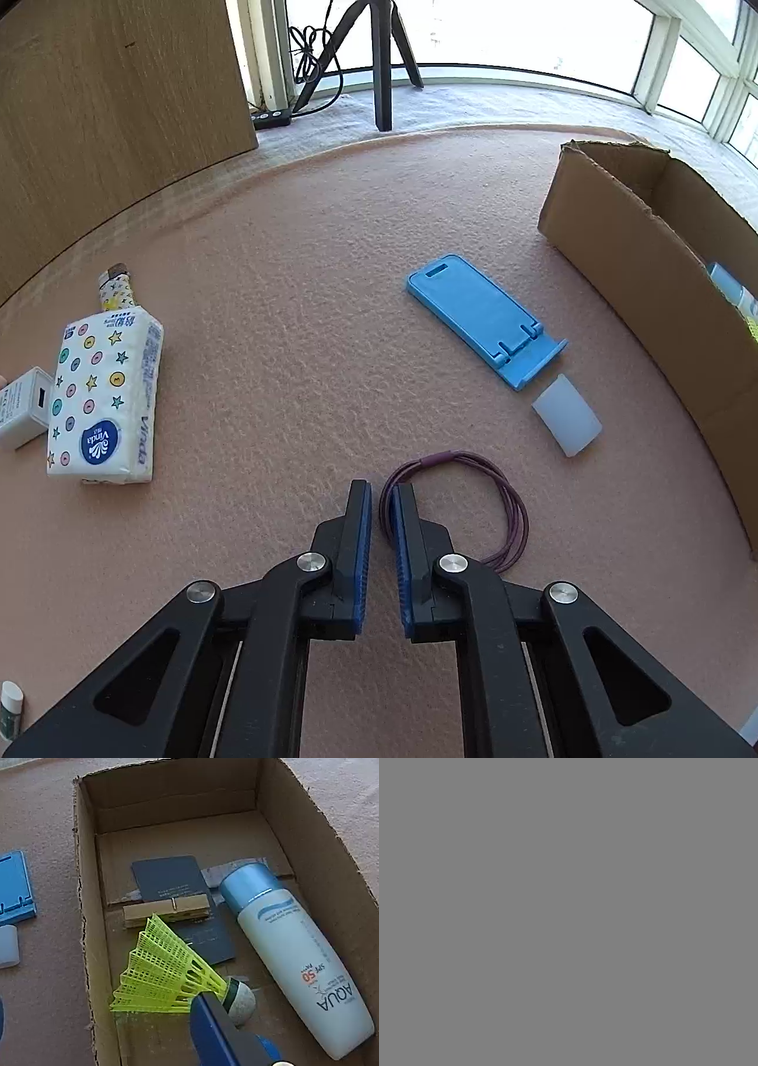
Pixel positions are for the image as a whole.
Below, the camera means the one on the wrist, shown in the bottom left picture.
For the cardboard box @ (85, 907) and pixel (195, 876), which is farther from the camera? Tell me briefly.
I think pixel (195, 876).
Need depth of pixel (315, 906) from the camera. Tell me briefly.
Somewhere near 10.4 inches.
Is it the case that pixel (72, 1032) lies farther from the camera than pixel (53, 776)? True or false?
false
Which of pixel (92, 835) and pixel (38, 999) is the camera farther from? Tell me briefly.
That would be pixel (92, 835).
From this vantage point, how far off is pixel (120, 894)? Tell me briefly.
Roughly 10.7 inches from the viewpoint.
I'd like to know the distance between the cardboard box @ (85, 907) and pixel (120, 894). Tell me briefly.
It's about 2.8 inches.
